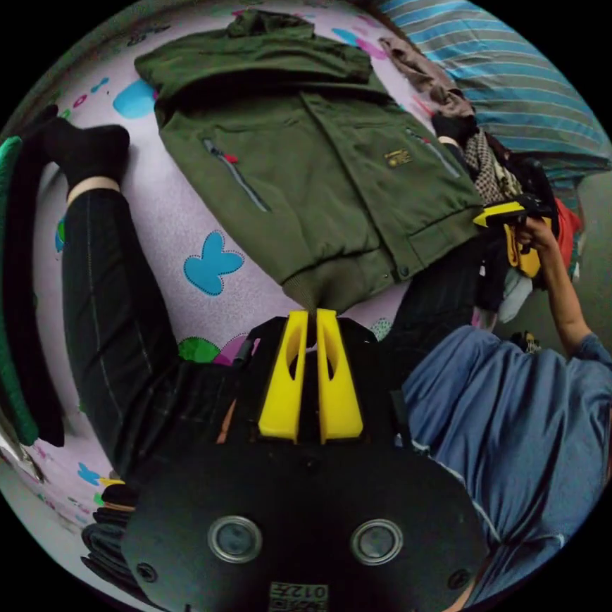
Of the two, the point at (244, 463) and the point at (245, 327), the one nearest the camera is the point at (244, 463).
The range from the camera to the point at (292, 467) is 44 mm.
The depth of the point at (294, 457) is 46 mm.
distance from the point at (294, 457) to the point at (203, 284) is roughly 268 mm
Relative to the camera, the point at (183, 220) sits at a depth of 236 mm.
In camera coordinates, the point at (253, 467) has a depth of 43 mm.
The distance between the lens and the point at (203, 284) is 259 mm.
